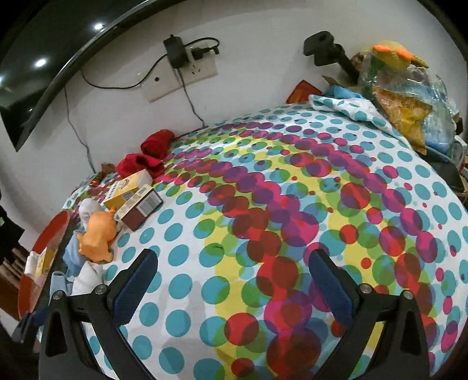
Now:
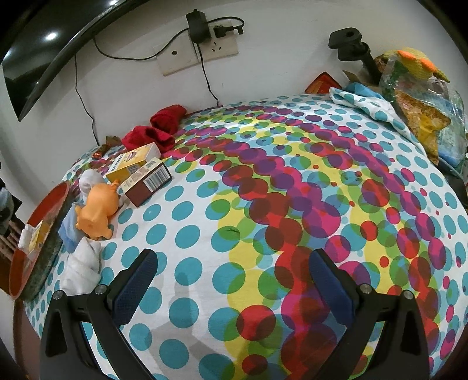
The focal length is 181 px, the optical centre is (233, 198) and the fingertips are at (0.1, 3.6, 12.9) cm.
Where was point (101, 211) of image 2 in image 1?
[101, 236]
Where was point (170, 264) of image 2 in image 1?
[164, 281]
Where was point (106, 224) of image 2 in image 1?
[106, 248]
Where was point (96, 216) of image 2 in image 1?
[97, 241]
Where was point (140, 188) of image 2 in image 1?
[135, 214]
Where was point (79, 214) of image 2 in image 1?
[81, 241]
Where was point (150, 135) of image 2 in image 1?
[141, 162]
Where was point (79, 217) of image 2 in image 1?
[82, 243]
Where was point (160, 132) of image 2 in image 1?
[150, 158]
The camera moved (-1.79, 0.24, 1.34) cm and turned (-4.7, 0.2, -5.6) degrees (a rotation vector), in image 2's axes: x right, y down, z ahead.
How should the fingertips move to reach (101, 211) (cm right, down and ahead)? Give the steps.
Same point in image 1: (101, 236)
Lens distortion: too large to triangulate
Estimated depth: about 17.1 cm
Right of the camera: about -15.4 cm
Down from the camera: about 1.5 cm
From the fingertips = (right, down, depth) - fingertips = (-15.4, 1.5, 17.1) - (0.1, 3.6, 12.9) = (-15.5, -2.1, 4.2) cm
Between the fingers? no
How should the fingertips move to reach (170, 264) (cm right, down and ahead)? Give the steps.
Same point in image 1: (164, 281)
Lens distortion: too large to triangulate
Estimated depth: about 14.1 cm
Right of the camera: about -5.4 cm
Down from the camera: about 5.7 cm
From the fingertips = (right, down, depth) - fingertips = (-5.4, 5.7, 14.1) - (0.1, 3.6, 12.9) = (-5.5, 2.1, 1.2) cm
Between the fingers? no
